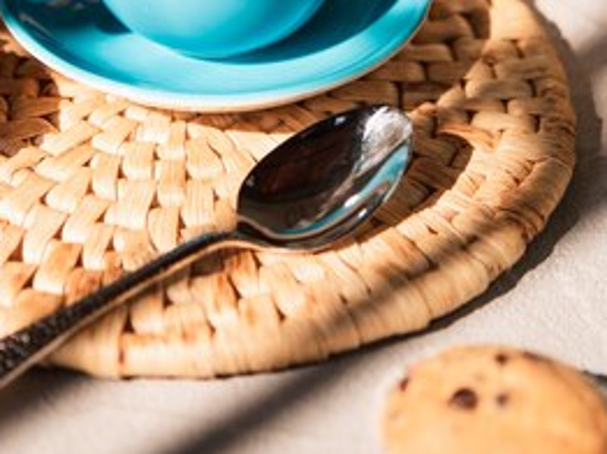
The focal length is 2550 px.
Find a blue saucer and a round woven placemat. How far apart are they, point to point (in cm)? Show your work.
Blue saucer: at (249, 77), depth ≈ 84.3 cm
Round woven placemat: at (179, 177), depth ≈ 82.0 cm
Gap across the image ≈ 3.9 cm
Depth gap = 84.3 - 82.0 = 2.3 cm
Straight-line distance = sqrt(gap across the image^2 + depth gap^2) = sqrt(3.9^2 + 2.3^2) = 4.5 cm
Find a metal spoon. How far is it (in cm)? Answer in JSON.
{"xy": [269, 218], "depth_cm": 79.0}
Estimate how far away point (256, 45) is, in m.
0.850
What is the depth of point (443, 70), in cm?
87.0
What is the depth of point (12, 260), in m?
0.788
